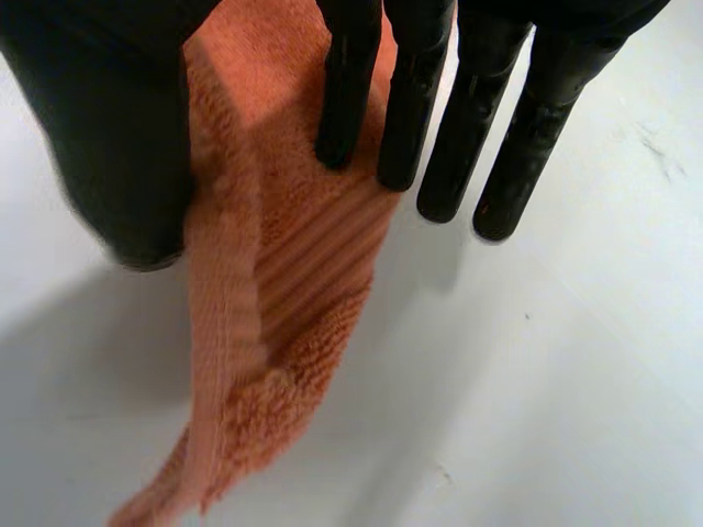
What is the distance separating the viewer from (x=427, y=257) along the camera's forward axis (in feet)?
0.577

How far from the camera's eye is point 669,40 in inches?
15.08

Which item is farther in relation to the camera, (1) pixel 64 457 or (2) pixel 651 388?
(2) pixel 651 388

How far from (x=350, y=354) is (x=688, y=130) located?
328 mm

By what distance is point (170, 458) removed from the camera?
120 mm

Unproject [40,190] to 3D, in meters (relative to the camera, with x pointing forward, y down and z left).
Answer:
(0.130, -0.021, 0.093)

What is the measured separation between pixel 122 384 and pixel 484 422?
12.0 cm

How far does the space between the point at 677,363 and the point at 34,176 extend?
274 mm

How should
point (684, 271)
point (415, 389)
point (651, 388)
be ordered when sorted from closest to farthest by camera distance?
point (415, 389) < point (651, 388) < point (684, 271)

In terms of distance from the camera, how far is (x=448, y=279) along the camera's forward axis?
175 millimetres

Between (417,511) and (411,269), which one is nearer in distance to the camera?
(417,511)

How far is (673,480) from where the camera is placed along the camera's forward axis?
0.175 metres

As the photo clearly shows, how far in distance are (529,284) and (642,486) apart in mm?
88

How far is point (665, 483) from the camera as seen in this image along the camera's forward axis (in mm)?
172

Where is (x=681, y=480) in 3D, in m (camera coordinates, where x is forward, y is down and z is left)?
(0.176, 0.090, -0.137)

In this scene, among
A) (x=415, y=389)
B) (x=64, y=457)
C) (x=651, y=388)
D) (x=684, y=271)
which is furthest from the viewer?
(x=684, y=271)

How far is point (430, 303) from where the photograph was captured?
0.548 ft

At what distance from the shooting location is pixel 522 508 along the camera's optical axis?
0.477 feet

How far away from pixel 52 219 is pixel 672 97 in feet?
1.350

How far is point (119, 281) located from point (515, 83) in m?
0.237

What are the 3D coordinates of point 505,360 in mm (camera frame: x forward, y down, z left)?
(169, 39, -62)

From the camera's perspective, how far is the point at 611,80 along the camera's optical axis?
0.998 feet

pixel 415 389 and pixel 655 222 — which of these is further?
pixel 655 222
